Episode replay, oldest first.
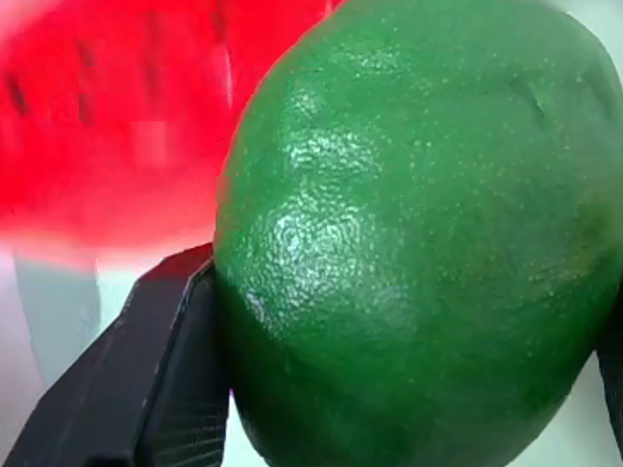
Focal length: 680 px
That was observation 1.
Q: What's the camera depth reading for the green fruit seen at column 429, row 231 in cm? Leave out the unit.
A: 6.9
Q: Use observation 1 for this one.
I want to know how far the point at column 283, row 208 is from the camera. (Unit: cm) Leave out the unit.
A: 7.4
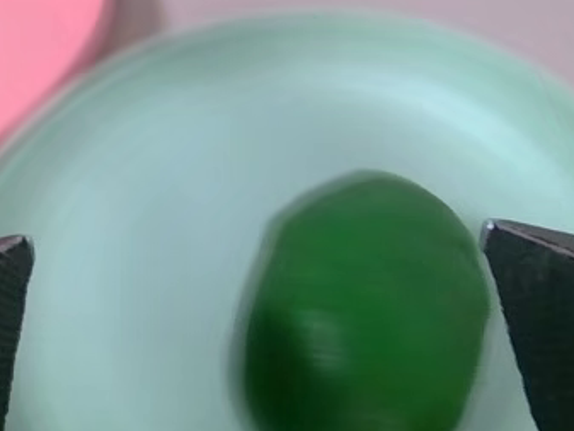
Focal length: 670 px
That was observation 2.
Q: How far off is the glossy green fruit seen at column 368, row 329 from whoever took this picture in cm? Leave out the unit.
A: 13.6
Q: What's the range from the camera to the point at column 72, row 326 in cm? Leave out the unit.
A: 18.7
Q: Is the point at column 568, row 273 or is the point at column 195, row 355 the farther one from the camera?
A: point at column 195, row 355
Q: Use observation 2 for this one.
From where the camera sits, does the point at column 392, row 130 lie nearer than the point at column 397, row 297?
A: No.
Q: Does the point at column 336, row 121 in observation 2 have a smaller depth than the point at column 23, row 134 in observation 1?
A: No.
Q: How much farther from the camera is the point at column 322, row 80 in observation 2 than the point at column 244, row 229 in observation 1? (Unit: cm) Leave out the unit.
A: 15.8
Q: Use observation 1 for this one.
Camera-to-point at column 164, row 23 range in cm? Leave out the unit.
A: 14.5
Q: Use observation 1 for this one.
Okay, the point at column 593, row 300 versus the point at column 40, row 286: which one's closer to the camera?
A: point at column 593, row 300
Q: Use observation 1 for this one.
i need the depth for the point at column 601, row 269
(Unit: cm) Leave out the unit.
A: 7.5
